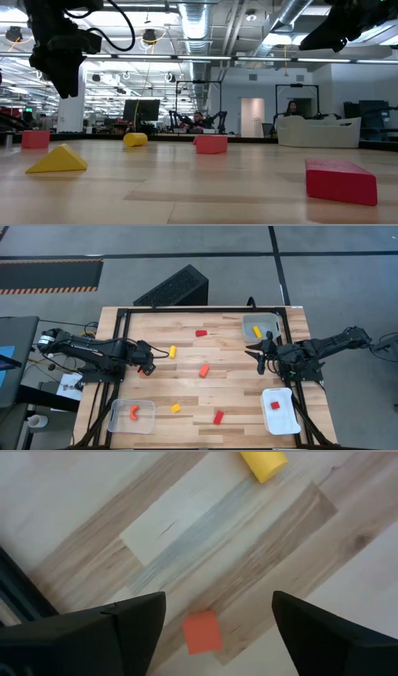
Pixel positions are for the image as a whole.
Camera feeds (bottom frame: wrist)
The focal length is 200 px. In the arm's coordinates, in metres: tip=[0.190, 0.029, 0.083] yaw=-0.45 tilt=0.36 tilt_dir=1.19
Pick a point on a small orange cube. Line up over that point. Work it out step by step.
Small orange cube: at (202, 631)
Going straight down, the gripper lands at: (213, 585)
Gap right in the image ≈ -0.012 m
Gap up in the image ≈ -0.039 m
Image right, in the arm's axes = (cos(yaw), sin(yaw)) = (cos(-0.45), sin(-0.45)) = (0.900, -0.435)
Image up, in the arm's axes = (-sin(yaw), cos(yaw)) = (0.435, 0.900)
Move = gap right × image right + gap up × image up = -0.012 × (0.900, -0.435) + (-0.039) × (0.435, 0.900) = (-0.028, -0.030) m
Goal = tip + move = (0.190, 0.029) + (-0.028, -0.030) = (0.162, -0.001) m
Distance to move = √((-0.028)² + (-0.030)²) = 0.041 m
Lined up already (within 0.02 m)? 0.041 ≥ 0.02, so no
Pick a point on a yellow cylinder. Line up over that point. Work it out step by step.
Yellow cylinder: at (264, 463)
Going straight down, the gripper lands at: (213, 585)
Gap right in the image ≈ 0.044 m
Gap up in the image ≈ 0.109 m
Image right, in the arm's axes = (cos(yaw), sin(yaw)) = (cos(-0.45), sin(-0.45)) = (0.900, -0.435)
Image up, in the arm's axes = (-sin(yaw), cos(yaw)) = (0.435, 0.900)
Move = gap right × image right + gap up × image up = 0.044 × (0.900, -0.435) + 0.109 × (0.435, 0.900) = (0.087, 0.079) m
Goal = tip + move = (0.190, 0.029) + (0.087, 0.079) = (0.277, 0.108) m
Distance to move = √(0.087² + 0.079²) = 0.118 m
Lined up already (within 0.02 m)? 0.118 ≥ 0.02, so no
